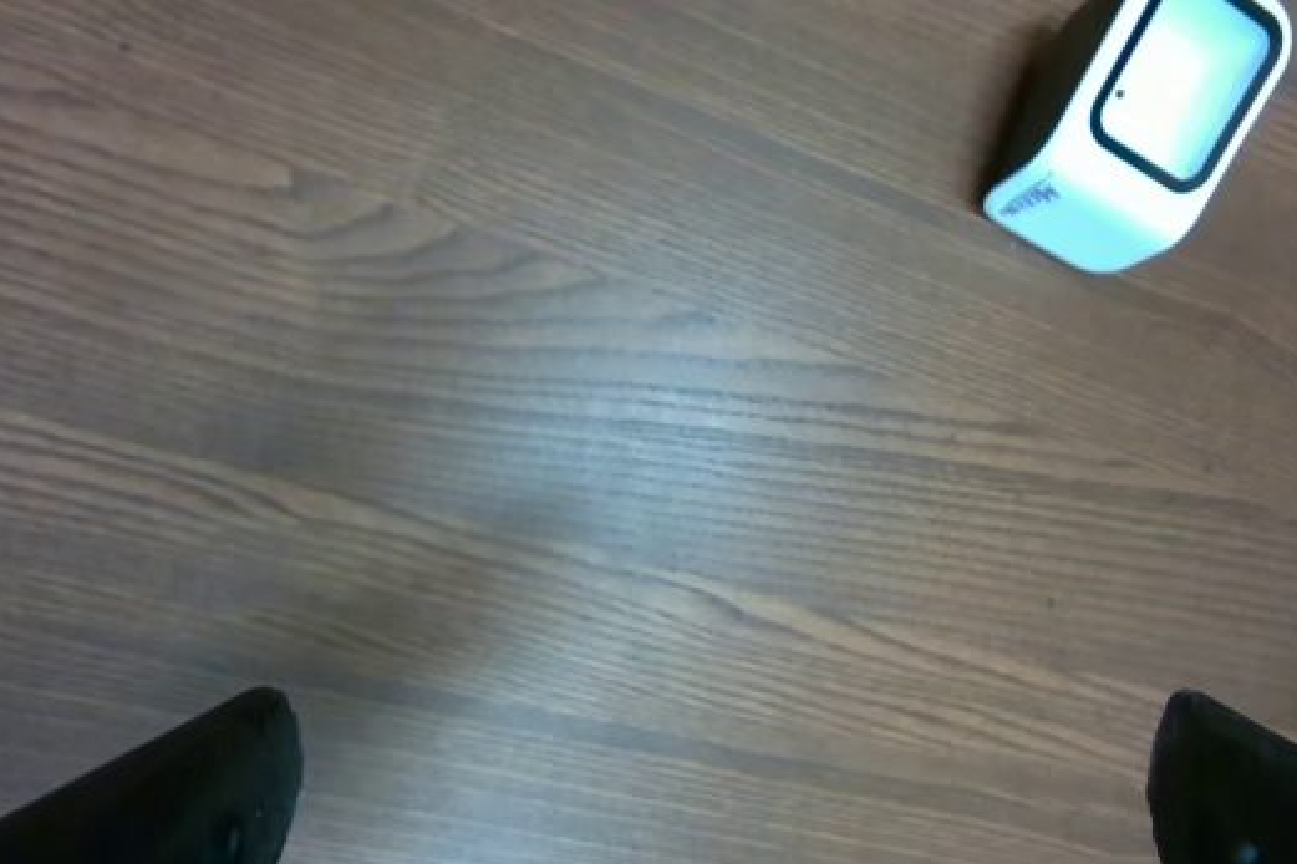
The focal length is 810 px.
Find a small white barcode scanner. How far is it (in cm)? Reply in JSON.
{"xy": [1156, 73], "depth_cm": 36.3}
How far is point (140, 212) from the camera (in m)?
0.313
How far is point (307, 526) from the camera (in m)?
0.328
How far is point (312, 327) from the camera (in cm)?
33.0
